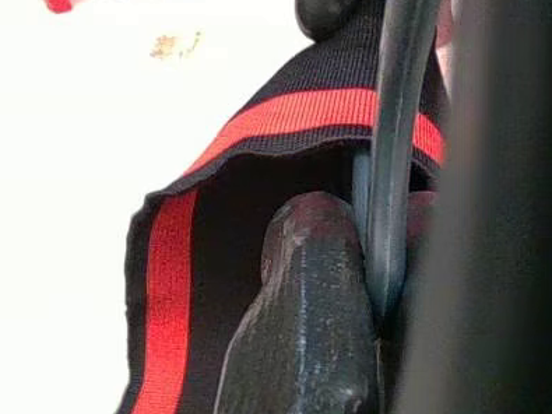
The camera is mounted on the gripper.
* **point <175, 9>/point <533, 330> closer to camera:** Point <533, 330>
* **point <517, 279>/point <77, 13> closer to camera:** Point <517, 279>
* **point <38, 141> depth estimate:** 39.7 inches
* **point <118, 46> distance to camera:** 41.7 inches
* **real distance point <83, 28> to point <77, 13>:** 1.8 inches
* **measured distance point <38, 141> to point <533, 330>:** 41.4 inches
